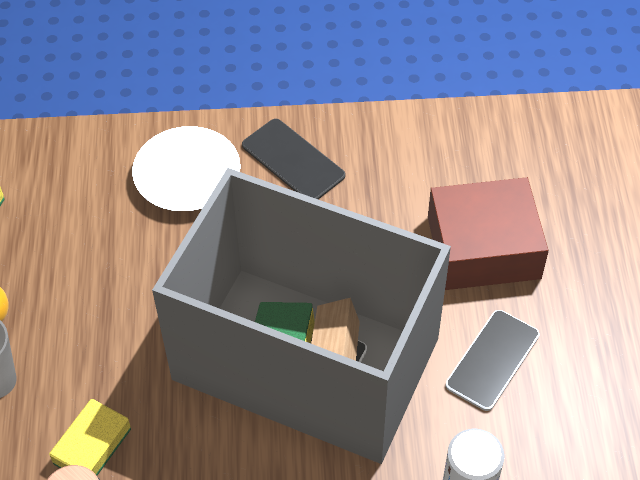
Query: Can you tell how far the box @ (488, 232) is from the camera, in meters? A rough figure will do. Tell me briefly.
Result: Looks like 1.7 m.
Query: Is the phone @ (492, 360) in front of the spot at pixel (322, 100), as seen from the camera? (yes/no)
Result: Yes.
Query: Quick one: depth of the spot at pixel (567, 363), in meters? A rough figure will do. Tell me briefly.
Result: Maybe 1.7 m.
